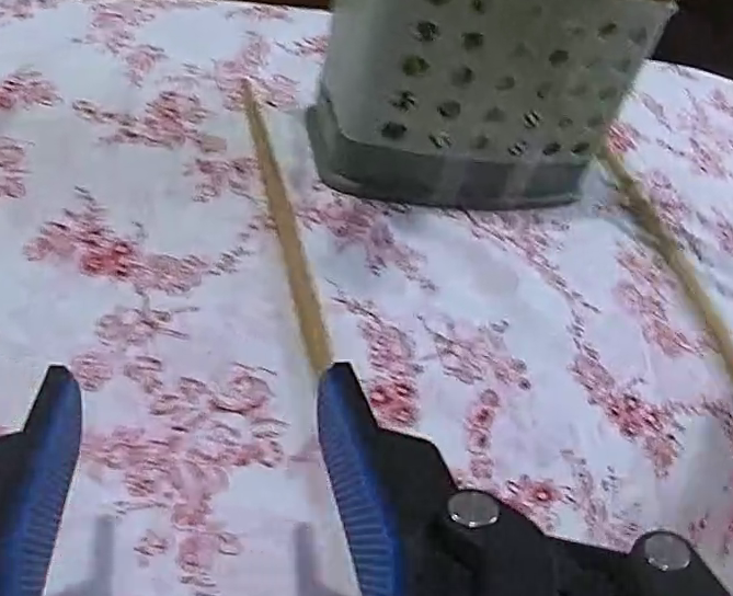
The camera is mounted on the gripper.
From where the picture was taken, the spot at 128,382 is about 18.6 cm away.
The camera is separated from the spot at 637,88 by 42.0 cm.
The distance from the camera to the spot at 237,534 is 16.7 cm.
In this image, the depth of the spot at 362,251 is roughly 24.7 cm.
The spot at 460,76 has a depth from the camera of 23.5 cm.
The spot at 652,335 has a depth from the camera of 26.1 cm.
